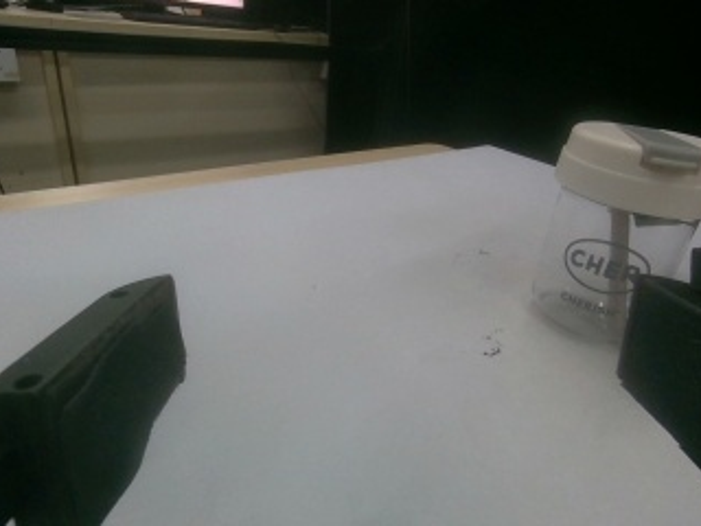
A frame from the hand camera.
the spot at (483, 439) z distance from camera ... 206 millimetres
3D distance between the spot at (231, 215) and the spot at (90, 75) ... 1206 millimetres
the spot at (213, 97) distance from lens ... 1560 millimetres
the spot at (231, 215) depth estimate ... 388 millimetres
camera range to the spot at (469, 301) ... 308 millimetres
the spot at (342, 229) depth estimate ... 387 millimetres
the spot at (47, 358) camera distance ... 60 millimetres
the spot at (90, 75) camera depth ... 1306 millimetres
